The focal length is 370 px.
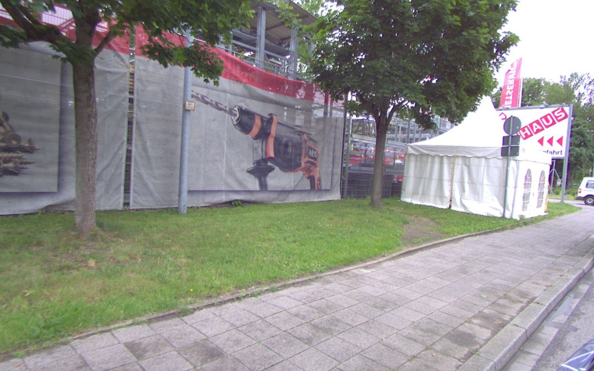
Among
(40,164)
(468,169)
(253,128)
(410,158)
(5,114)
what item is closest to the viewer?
(5,114)

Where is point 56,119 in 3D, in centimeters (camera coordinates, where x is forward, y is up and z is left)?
(695, 123, 467)

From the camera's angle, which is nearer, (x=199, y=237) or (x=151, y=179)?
(x=199, y=237)

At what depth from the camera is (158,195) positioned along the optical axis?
8613 mm

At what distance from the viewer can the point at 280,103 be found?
1132cm

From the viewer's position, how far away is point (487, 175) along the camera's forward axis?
43.4 feet

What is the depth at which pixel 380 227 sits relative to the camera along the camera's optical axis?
8.34m

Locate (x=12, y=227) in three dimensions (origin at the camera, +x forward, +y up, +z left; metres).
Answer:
(5.64, -0.64, 4.51)

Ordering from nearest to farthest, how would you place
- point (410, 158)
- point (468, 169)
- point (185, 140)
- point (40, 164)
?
1. point (40, 164)
2. point (185, 140)
3. point (468, 169)
4. point (410, 158)

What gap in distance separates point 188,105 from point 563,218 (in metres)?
14.1

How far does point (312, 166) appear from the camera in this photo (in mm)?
12657

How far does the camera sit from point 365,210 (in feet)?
34.6

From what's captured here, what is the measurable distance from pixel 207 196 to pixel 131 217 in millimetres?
2616

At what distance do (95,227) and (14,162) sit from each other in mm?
2488

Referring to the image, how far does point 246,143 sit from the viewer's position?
34.3 feet

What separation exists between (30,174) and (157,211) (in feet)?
8.32

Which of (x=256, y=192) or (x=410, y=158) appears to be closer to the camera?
(x=256, y=192)

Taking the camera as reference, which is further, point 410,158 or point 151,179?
point 410,158

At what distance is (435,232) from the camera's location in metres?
8.83

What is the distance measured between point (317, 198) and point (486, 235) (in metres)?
5.43

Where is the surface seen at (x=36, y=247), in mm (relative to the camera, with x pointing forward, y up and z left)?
(4648, -775, 3393)

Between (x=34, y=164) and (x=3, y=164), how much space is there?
473 mm

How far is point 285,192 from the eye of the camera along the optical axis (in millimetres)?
11712
